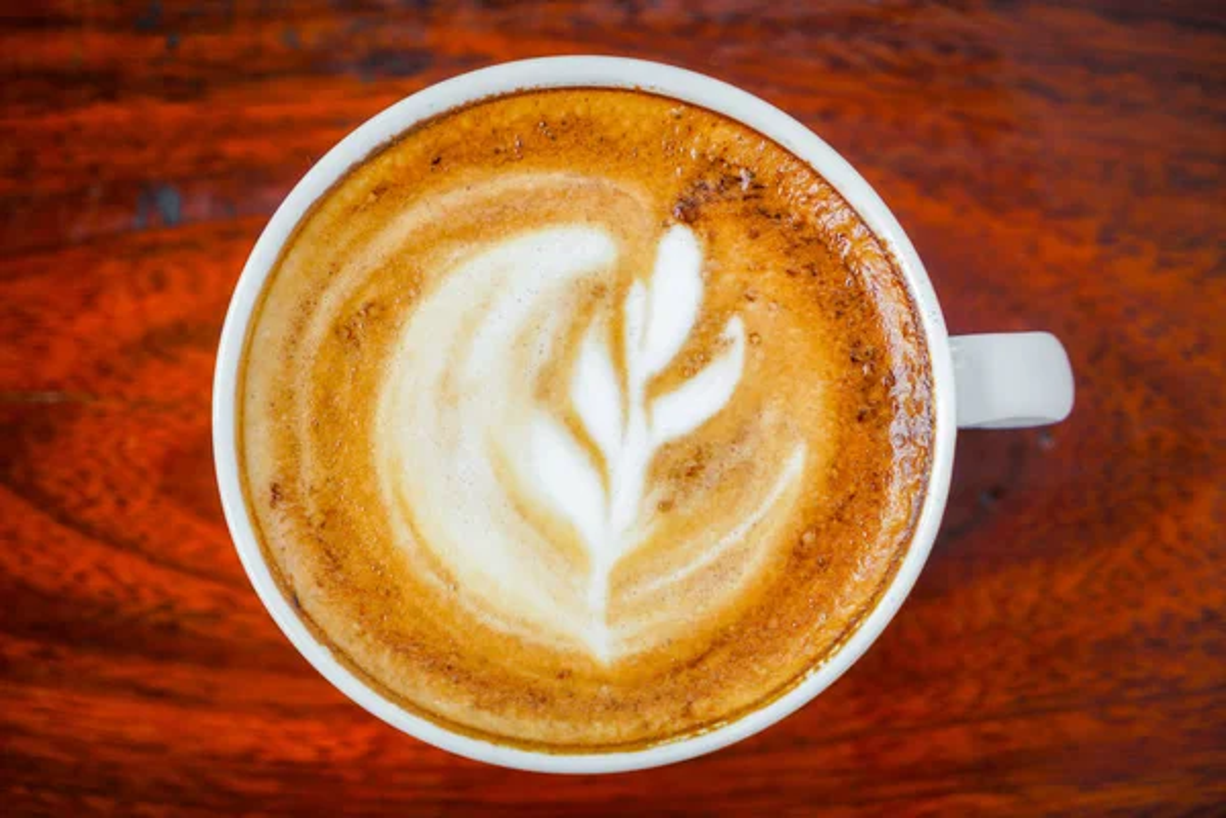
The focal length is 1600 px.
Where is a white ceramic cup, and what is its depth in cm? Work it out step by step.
Location: (955, 383)
Endpoints: (213, 395), (1071, 371)
Span in pixels = sqrt((1071 - 213)**2 + (395 - 371)**2) = 858 px
Actual span ~ 11.6 cm
Depth = focal length * actual span / span in pixels = 1600 * 11.6 / 858 = 21.6 cm
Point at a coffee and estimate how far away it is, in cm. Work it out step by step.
Location: (583, 422)
Endpoints: (240, 422), (926, 422)
Span in pixels = 926 - 240 = 686 px
Actual span ~ 9.5 cm
Depth = focal length * actual span / span in pixels = 1600 * 9.5 / 686 = 22.2 cm
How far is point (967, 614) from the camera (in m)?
0.253
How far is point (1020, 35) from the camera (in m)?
0.254
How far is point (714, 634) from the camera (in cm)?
22.3
